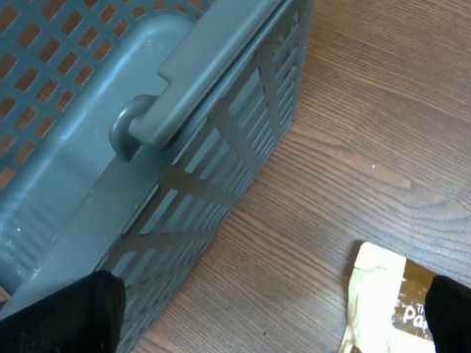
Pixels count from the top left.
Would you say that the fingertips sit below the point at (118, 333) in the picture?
No.
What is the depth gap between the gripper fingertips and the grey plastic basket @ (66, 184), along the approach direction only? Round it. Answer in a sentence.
The forward distance from the fingertips along the approach axis to the grey plastic basket @ (66, 184) is 0.26 m.
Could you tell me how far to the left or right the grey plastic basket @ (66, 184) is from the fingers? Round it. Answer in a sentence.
Lining my fingers up with the grey plastic basket @ (66, 184) takes a sideways move of 0.24 m to the left.
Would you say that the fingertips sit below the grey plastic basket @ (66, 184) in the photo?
Yes.
